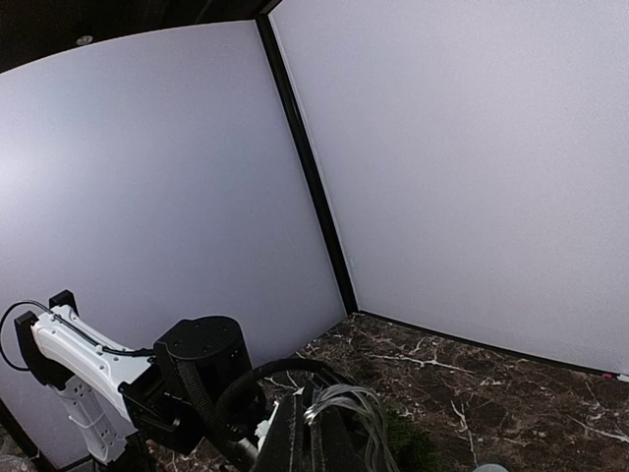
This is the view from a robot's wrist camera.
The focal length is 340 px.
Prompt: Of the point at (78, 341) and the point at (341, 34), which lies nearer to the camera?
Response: point at (78, 341)

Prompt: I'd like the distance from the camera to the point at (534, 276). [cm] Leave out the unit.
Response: 54.0

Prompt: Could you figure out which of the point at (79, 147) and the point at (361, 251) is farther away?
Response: point at (361, 251)

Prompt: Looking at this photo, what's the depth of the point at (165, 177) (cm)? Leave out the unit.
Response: 73.7

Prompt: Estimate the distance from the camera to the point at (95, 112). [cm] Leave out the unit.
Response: 62.9

